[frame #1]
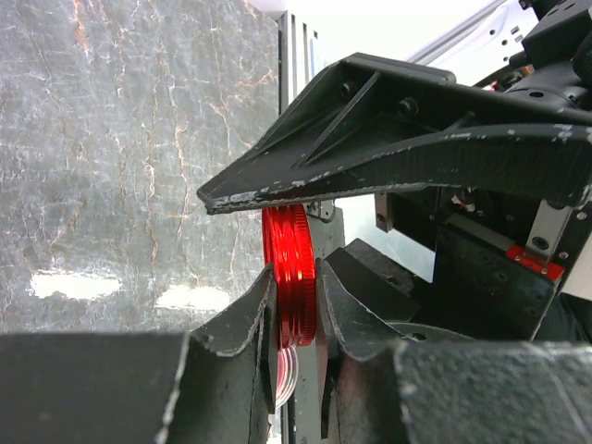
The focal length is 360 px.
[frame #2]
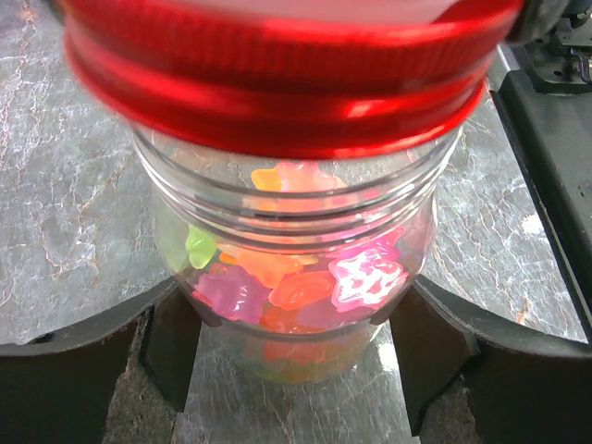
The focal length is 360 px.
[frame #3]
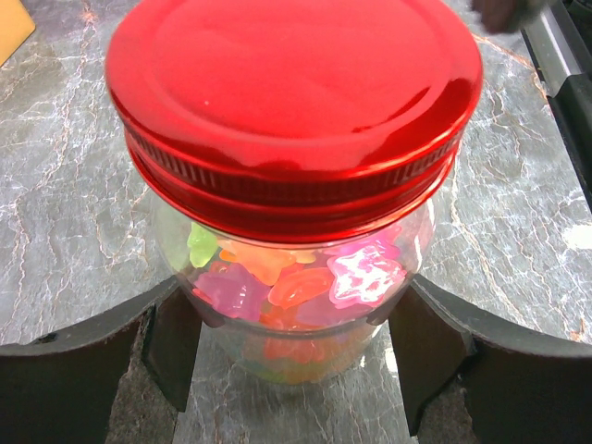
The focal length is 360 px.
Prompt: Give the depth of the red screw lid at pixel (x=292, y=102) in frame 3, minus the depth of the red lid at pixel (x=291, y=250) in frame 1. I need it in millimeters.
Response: -66

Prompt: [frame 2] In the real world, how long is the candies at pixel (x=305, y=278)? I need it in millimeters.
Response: 14

